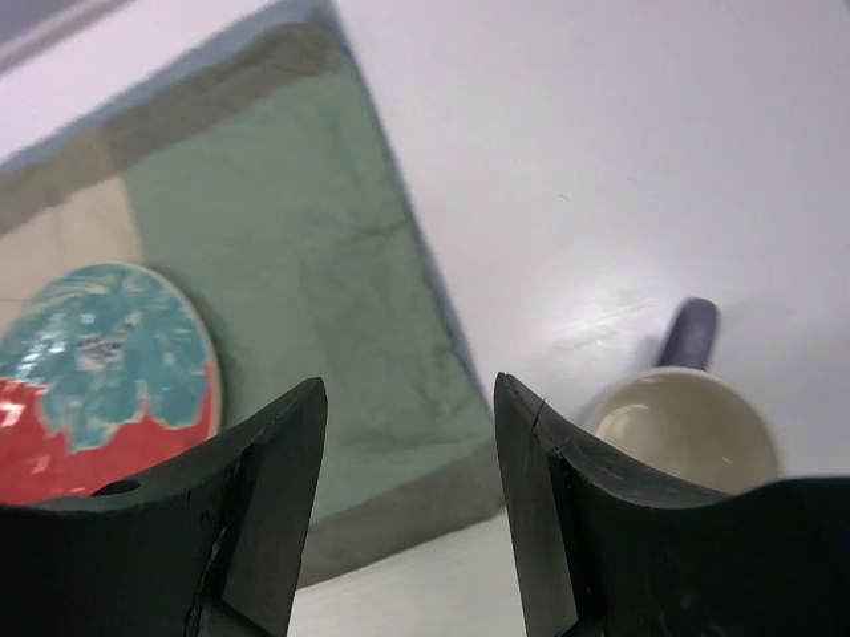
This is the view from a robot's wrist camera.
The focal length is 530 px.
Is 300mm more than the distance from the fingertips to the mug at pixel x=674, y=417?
yes

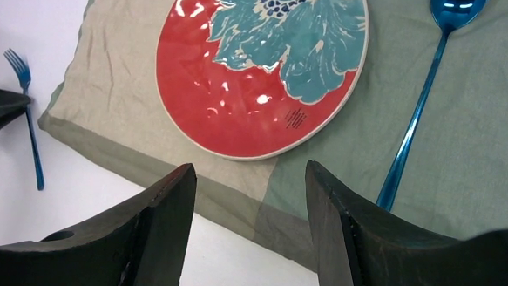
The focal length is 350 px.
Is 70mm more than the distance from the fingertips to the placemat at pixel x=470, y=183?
no

